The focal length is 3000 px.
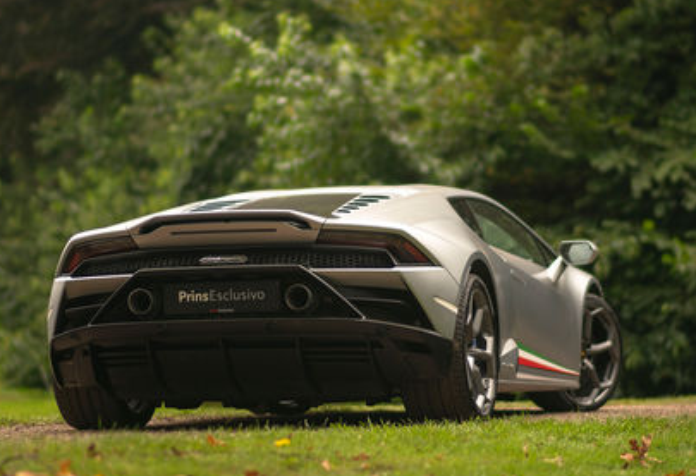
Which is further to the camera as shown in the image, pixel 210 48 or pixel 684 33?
pixel 210 48

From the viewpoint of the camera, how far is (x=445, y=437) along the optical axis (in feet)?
47.4

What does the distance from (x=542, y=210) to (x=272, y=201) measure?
23573 millimetres

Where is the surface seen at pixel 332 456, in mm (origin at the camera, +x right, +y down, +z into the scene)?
(-67, 949, 13039)

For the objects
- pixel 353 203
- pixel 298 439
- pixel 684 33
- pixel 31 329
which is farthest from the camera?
pixel 31 329

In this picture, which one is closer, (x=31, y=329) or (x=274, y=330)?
(x=274, y=330)

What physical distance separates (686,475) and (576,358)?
6767 mm

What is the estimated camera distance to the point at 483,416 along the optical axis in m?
16.8

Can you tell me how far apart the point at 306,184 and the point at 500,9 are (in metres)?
4.75

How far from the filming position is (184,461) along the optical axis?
1235 cm

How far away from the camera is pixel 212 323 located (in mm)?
15216

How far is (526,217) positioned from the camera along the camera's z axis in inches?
1583

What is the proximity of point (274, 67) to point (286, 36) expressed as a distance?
0.47m

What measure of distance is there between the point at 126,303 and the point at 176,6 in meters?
43.4

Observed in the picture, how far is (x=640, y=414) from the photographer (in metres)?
19.4

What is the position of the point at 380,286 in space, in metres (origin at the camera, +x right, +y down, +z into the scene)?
(0.17, 0.25, 15.39)

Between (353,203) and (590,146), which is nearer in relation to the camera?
(353,203)

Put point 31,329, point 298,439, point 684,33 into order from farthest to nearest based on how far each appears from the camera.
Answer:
point 31,329 > point 684,33 > point 298,439

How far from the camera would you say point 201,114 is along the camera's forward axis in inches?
1903

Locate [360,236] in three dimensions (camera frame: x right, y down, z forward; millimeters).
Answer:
(62, -9, 15525)

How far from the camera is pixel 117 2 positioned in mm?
61465

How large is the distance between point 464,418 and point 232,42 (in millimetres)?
25202

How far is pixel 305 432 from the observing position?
14.8 metres
